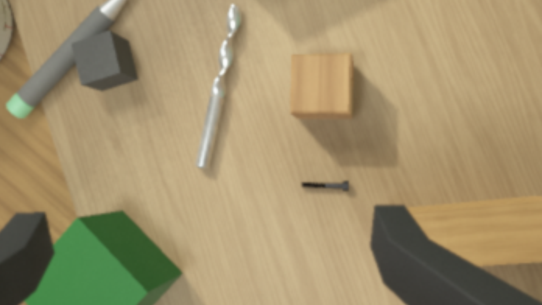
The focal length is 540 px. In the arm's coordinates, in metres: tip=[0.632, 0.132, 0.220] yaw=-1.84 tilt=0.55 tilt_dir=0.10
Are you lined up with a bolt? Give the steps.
Bolt: pixel (326, 185)
Spot straight below the gripper: (302, 196)
Error right in the picture ≈ 0.016 m
Error up in the picture ≈ 0.006 m
Picture right, in the arm's axes = (cos(yaw), sin(yaw)) = (cos(-1.84), sin(-1.84)) = (-0.266, -0.964)
Picture up, in the arm's axes = (-sin(yaw), cos(yaw)) = (0.964, -0.266)
Move = error right × picture right + error up × picture up = 0.016 × (-0.266, -0.964) + 0.006 × (0.964, -0.266) = (0.002, -0.017) m
New position = tip + move = (0.632, 0.132) + (0.002, -0.017) = (0.634, 0.115) m
Distance to move = √(0.002² + (-0.017)²) = 0.017 m
Lined up (within 0.02 m)? 0.017 < 0.02, so yes
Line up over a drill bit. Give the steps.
Drill bit: pixel (218, 92)
Spot straight below the gripper: (302, 196)
Error right in the picture ≈ -0.054 m
Error up in the picture ≈ 0.070 m
Picture right, in the arm's axes = (cos(yaw), sin(yaw)) = (cos(-1.84), sin(-1.84)) = (-0.266, -0.964)
Picture up, in the arm's axes = (-sin(yaw), cos(yaw)) = (0.964, -0.266)
Move = error right × picture right + error up × picture up = -0.054 × (-0.266, -0.964) + 0.070 × (0.964, -0.266) = (0.082, 0.033) m
New position = tip + move = (0.632, 0.132) + (0.082, 0.033) = (0.714, 0.165) m
Distance to move = √(0.082² + 0.033²) = 0.088 m
Lined up to begin with (within 0.02 m)? 0.088 ≥ 0.02, so no
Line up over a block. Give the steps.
Block: pixel (323, 86)
Spot straight below the gripper: (302, 196)
Error right in the picture ≈ 0.018 m
Error up in the picture ≈ 0.065 m
Picture right, in the arm's axes = (cos(yaw), sin(yaw)) = (cos(-1.84), sin(-1.84)) = (-0.266, -0.964)
Picture up, in the arm's axes = (-sin(yaw), cos(yaw)) = (0.964, -0.266)
Move = error right × picture right + error up × picture up = 0.018 × (-0.266, -0.964) + 0.065 × (0.964, -0.266) = (0.058, -0.035) m
New position = tip + move = (0.632, 0.132) + (0.058, -0.035) = (0.690, 0.097) m
Distance to move = √(0.058² + (-0.035)²) = 0.068 m
Lined up to begin with (within 0.02 m)? 0.068 ≥ 0.02, so no
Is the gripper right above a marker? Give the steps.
Marker: pixel (66, 55)
Spot straight below the gripper: (302, 196)
Error right in the picture ≈ -0.161 m
Error up in the picture ≈ 0.102 m
Picture right, in the arm's axes = (cos(yaw), sin(yaw)) = (cos(-1.84), sin(-1.84)) = (-0.266, -0.964)
Picture up, in the arm's axes = (-sin(yaw), cos(yaw)) = (0.964, -0.266)
Move = error right × picture right + error up × picture up = -0.161 × (-0.266, -0.964) + 0.102 × (0.964, -0.266) = (0.141, 0.128) m
New position = tip + move = (0.632, 0.132) + (0.141, 0.128) = (0.773, 0.260) m
Distance to move = √(0.141² + 0.128²) = 0.190 m
Lined up (within 0.02 m)? 0.190 ≥ 0.02, so no
